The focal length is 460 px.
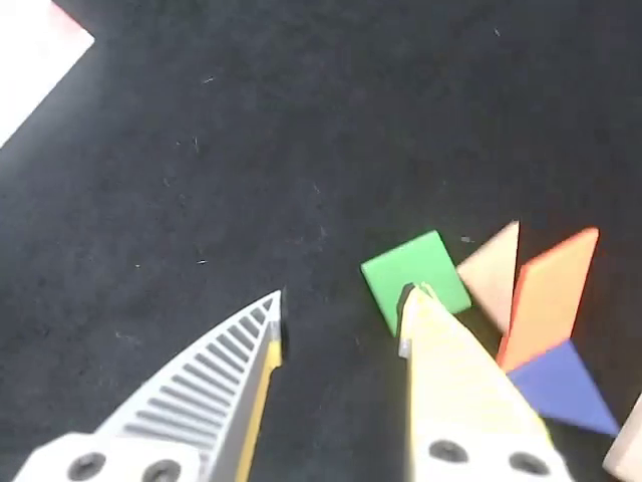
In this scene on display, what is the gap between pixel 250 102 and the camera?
0.629 feet

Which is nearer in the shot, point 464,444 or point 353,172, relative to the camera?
point 464,444

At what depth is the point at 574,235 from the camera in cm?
19.7

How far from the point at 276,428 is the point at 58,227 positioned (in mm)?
124

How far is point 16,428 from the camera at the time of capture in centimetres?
19.2

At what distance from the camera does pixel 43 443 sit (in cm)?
19.2

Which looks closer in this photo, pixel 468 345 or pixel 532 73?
pixel 468 345

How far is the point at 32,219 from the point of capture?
0.191 metres

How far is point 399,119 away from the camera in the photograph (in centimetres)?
19.4

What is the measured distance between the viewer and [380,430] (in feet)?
0.644

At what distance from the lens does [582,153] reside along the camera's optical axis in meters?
0.197

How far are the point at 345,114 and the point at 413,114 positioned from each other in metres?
0.029

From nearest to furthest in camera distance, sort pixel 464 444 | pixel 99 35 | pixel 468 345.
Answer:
pixel 464 444 < pixel 468 345 < pixel 99 35

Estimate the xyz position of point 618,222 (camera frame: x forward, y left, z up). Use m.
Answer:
(0.198, -0.133, 0.005)

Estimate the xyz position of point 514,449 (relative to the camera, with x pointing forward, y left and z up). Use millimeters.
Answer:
(72, -32, -34)

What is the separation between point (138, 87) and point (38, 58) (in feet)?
0.140

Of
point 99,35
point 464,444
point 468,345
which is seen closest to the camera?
point 464,444

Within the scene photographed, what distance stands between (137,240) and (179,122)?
52 millimetres

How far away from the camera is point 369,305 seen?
19.5 centimetres

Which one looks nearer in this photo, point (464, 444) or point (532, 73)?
point (464, 444)

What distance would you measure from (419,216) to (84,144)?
0.470 ft

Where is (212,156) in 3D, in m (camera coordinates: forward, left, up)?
(0.191, 0.041, 0.033)

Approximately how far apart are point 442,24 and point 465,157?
0.057m
